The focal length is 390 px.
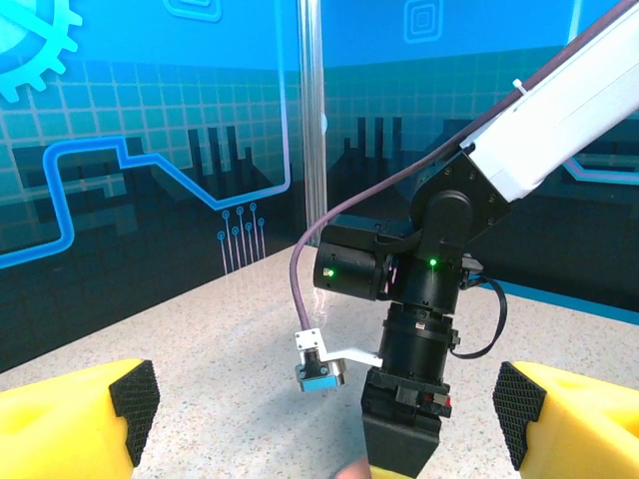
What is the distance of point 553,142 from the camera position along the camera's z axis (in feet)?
0.87

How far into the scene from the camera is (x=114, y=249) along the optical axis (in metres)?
0.62

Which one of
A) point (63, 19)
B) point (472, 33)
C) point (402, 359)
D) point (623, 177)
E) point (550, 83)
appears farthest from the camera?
point (472, 33)

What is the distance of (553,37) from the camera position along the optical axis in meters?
0.60

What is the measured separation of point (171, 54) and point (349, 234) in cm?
50.9

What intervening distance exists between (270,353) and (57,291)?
1.073 ft

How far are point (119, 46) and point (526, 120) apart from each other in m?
0.58

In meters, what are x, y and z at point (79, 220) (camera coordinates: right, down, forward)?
(-0.357, -0.028, 0.573)

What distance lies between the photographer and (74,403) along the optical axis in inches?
2.66

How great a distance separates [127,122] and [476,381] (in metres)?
0.62

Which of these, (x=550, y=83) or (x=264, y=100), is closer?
(x=550, y=83)

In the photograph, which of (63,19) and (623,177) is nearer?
(63,19)

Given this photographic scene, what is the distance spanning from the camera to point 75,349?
0.57 m

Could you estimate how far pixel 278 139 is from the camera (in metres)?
0.86

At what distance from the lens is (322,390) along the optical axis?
0.47m

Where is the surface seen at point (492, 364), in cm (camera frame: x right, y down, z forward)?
(22.6, 16.4, 50.3)

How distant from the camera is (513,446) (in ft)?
0.26

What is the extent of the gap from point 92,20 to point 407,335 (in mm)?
597

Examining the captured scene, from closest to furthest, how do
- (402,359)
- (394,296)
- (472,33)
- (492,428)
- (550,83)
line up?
(550,83) → (402,359) → (394,296) → (492,428) → (472,33)

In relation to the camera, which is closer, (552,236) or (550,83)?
(550,83)

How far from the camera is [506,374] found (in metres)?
0.08

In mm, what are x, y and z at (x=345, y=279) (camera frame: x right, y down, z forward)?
(23, 35, 335)

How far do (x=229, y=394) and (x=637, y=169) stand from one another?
66.4cm
